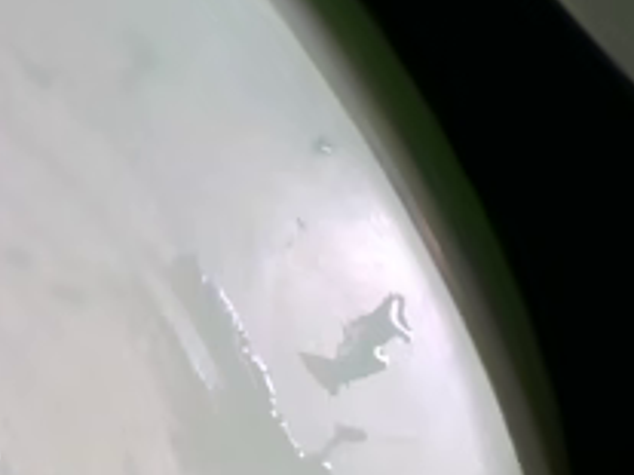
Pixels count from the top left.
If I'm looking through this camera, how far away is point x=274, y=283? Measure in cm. 9.4 cm
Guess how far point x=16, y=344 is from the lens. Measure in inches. 4.6 in
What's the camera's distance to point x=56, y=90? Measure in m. 0.097 m
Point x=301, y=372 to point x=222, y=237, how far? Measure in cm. 1.5 cm
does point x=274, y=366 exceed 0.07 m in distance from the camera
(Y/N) Y
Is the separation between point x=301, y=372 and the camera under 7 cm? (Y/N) N
